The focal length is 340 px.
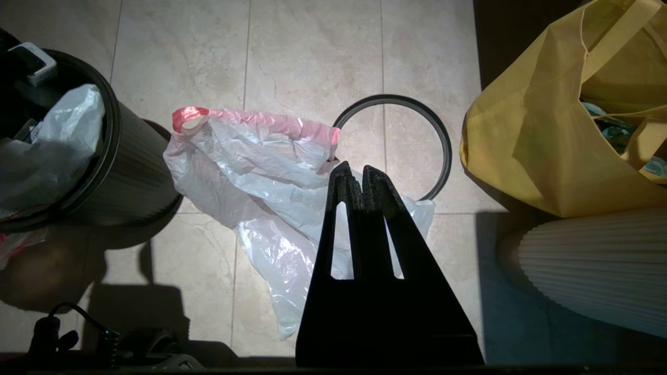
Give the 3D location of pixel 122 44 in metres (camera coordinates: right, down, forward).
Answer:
(-0.481, -0.332, 0.756)

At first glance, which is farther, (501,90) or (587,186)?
(501,90)

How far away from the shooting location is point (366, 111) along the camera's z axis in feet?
2.42

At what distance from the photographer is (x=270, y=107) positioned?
28.76 inches

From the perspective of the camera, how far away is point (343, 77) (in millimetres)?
748

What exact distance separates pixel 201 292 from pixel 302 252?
0.23 metres

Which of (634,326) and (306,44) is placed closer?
(634,326)

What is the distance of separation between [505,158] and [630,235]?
0.26 m

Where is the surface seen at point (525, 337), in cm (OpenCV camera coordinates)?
(38.0, 29.4, 66.8)

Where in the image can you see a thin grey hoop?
[446, 151]

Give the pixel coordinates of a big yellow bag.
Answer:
(542,151)

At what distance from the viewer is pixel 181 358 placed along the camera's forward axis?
470 mm

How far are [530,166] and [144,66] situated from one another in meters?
0.83

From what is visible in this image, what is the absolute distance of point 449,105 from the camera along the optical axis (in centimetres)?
74.8

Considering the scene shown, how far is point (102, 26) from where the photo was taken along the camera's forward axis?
2.502 ft

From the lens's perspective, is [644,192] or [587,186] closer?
[644,192]

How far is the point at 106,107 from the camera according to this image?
0.46 m

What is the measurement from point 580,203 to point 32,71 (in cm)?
80.5

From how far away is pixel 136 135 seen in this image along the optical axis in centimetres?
51.7
